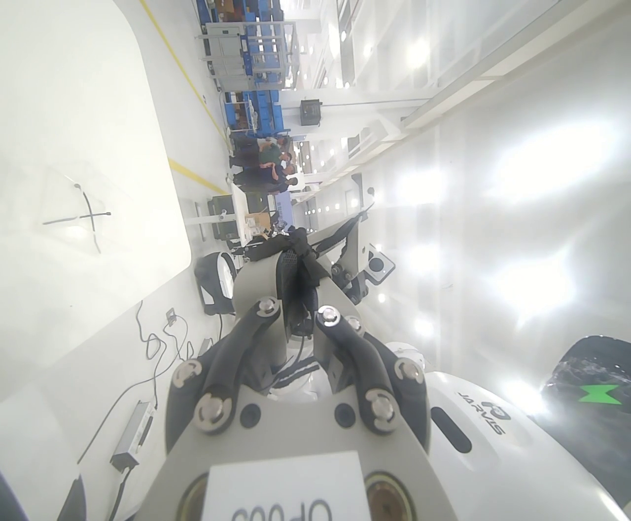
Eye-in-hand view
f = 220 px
what is distance between point [364, 111] and point [94, 102]
I need it in cm.
=> 550
What distance separates point [94, 102] from the camera? I need it in cm.
=> 36
I'm wondering how far point [193, 273] is from point [152, 391]. I need it in cm.
=> 116
Compute the depth of point [332, 32] in camera coordinates. I need it in cm.
=> 491
